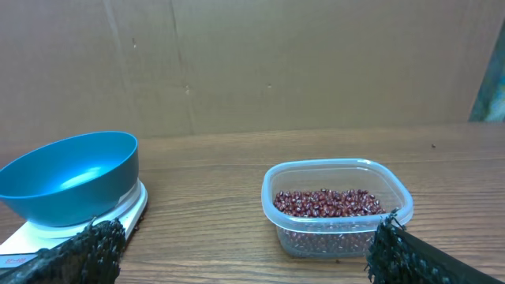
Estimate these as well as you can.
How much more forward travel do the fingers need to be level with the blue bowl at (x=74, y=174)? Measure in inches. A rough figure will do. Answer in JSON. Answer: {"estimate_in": 11}
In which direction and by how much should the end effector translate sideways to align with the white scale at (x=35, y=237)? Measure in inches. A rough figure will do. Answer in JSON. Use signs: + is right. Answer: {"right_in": -11}
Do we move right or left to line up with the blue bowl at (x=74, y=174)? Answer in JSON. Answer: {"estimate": "left"}
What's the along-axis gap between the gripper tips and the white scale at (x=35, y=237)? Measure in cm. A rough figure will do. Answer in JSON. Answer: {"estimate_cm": 17}
